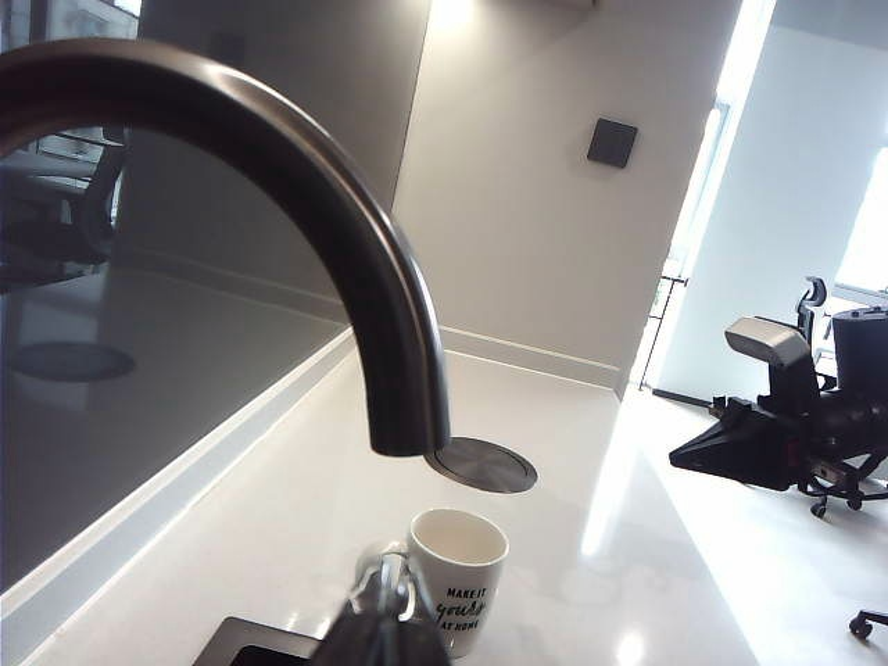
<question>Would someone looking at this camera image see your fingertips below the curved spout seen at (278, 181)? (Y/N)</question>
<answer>Y</answer>
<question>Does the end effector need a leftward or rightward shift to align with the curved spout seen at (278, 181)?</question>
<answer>left</answer>
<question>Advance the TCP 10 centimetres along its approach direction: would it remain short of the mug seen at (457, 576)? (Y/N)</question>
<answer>Y</answer>
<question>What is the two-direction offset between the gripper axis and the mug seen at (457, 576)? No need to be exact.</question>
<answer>right: 1 centimetre; down: 33 centimetres</answer>
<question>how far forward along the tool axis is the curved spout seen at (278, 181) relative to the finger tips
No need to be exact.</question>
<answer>10 centimetres</answer>
